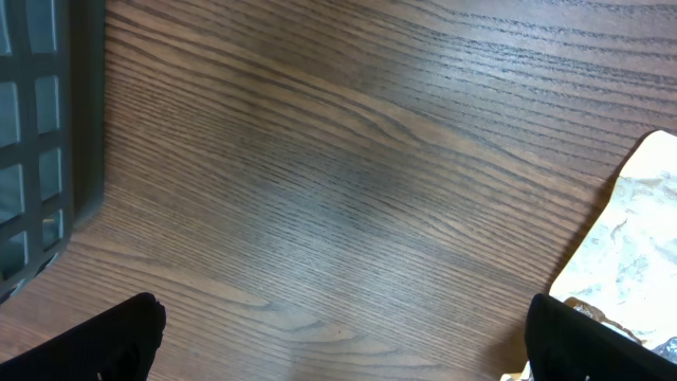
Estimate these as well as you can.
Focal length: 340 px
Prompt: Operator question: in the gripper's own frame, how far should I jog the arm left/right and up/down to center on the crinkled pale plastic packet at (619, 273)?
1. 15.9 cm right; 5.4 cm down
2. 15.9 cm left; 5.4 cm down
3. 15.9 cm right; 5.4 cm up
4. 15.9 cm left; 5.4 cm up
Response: 1

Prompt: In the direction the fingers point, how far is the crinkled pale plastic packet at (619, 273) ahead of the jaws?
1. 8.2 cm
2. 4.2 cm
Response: 1

